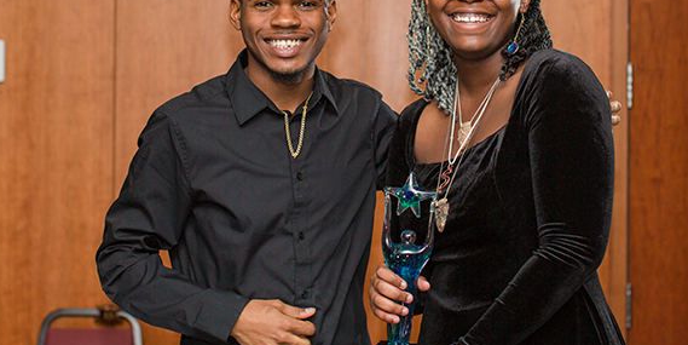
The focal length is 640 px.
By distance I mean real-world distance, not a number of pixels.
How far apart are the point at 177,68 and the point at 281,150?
1180mm

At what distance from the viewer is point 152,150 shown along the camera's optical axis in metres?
1.58

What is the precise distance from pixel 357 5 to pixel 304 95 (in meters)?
0.98

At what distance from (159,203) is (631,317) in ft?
6.28

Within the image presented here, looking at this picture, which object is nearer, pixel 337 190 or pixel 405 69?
pixel 337 190

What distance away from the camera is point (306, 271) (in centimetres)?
156

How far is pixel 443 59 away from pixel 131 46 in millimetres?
1575

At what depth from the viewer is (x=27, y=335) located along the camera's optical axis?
2.77 meters

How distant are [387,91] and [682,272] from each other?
139 centimetres

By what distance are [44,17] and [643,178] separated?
8.16 ft

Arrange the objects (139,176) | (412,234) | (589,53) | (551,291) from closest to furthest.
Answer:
(551,291) < (412,234) < (139,176) < (589,53)

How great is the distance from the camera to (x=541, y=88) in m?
1.13

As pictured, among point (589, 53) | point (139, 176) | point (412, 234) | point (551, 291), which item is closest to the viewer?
point (551, 291)

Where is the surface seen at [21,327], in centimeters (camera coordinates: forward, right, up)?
(277, -130, -62)

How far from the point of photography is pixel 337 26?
8.38 feet

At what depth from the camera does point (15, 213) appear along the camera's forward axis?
273 centimetres

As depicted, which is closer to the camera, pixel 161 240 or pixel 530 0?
pixel 530 0

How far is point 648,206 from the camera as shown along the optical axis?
249 centimetres

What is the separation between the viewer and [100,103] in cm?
266

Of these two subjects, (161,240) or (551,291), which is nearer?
(551,291)

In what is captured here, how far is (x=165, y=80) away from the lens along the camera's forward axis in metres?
2.62

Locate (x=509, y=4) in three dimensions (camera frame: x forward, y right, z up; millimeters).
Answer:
(1262, 334, 339)

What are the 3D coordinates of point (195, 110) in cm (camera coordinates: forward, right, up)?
(162, -36, 15)
